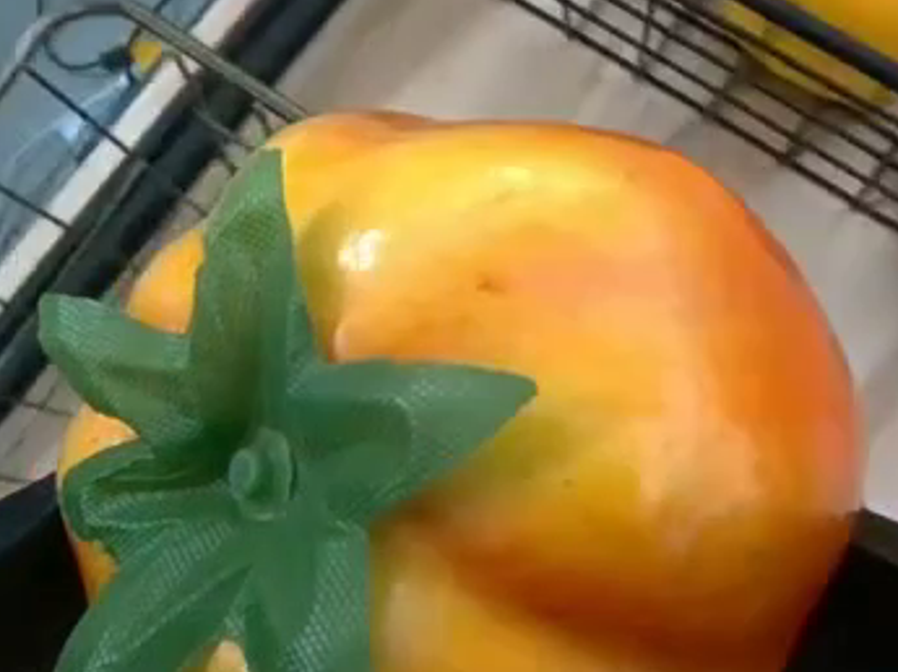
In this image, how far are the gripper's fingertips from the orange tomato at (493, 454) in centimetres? 5
